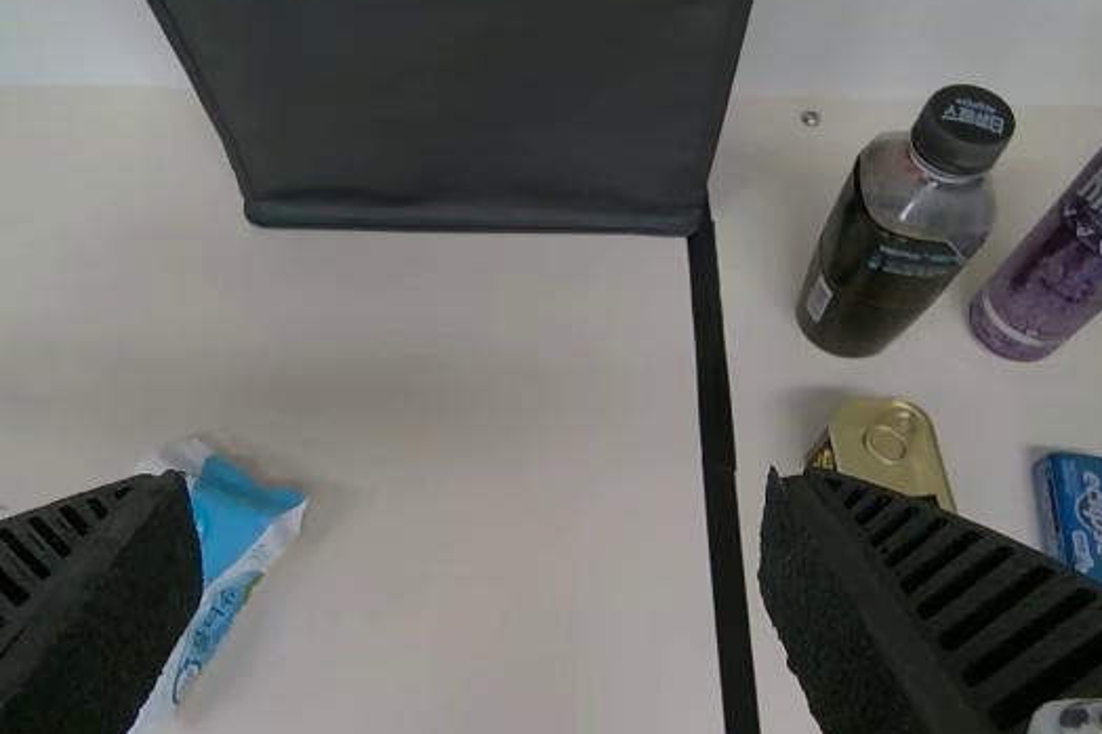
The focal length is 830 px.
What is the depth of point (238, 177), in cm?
51.1
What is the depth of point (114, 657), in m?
0.089
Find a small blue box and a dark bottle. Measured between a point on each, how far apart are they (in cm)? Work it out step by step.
Small blue box: at (1077, 488), depth: about 45.1 cm
Dark bottle: at (913, 211), depth: about 39.5 cm
Difference in the image plane: about 18.0 cm
Depth difference = 45.1 - 39.5 = 5.6 cm
Total distance = sqrt(difference in the image plane^2 + depth difference^2) = sqrt(18.0^2 + 5.6^2) = 18.9 cm
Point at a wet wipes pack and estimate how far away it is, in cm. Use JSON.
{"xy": [247, 520], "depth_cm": 41.3}
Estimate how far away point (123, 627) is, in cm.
9.1
